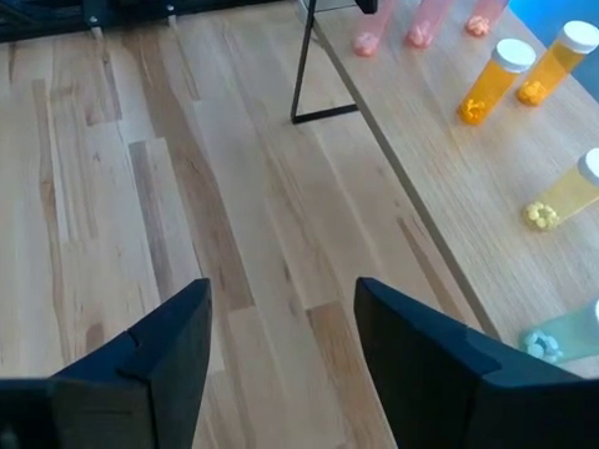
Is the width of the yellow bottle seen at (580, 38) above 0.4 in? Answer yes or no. Yes
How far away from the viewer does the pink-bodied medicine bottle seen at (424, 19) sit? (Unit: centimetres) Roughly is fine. Approximately 35 cm
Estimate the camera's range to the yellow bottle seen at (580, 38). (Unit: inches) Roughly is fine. Approximately 11 in
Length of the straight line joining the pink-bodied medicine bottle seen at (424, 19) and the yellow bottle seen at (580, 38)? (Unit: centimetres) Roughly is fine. Approximately 11 cm
